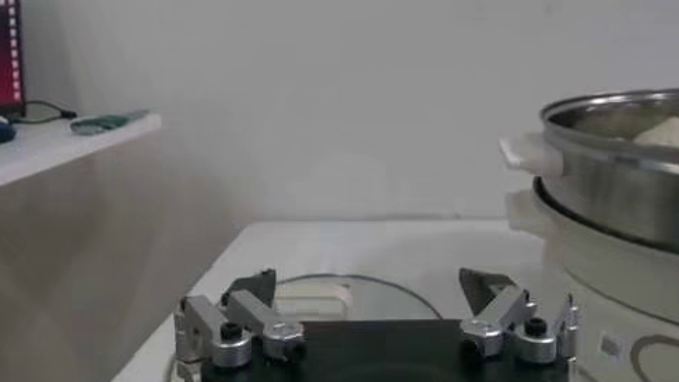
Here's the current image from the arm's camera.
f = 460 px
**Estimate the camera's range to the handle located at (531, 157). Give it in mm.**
389 millimetres

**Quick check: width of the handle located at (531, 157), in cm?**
4.6 centimetres

